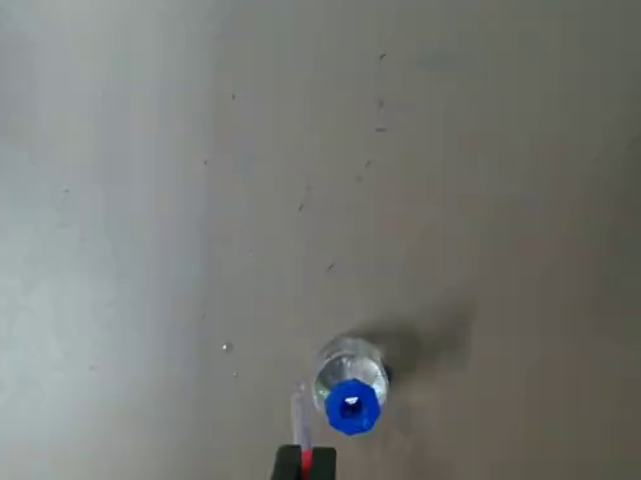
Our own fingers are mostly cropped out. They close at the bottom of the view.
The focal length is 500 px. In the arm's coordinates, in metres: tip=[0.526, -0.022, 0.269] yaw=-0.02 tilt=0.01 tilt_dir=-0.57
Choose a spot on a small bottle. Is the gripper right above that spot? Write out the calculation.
Small bottle: at (350, 388)
Spot straight below the gripper: (324, 324)
Gap right in the image ≈ 0.018 m
Gap up in the image ≈ -0.023 m
Image right, in the arm's axes = (cos(yaw), sin(yaw)) = (cos(-0.02), sin(-0.02)) = (1.000, -0.020)
Image up, in the arm's axes = (-sin(yaw), cos(yaw)) = (0.020, 1.000)
Move = gap right * image right + gap up * image up = 0.018 * (1.000, -0.020) + (-0.023) * (0.020, 1.000) = (0.018, -0.023) m
Target = tip + move = (0.526, -0.022) + (0.018, -0.023) = (0.544, -0.045) m
Distance to move = sqrt(0.018^2 + (-0.023)^2) = 0.029 m
Lined up (within 0.02 m)? 0.029 >= 0.02, so no
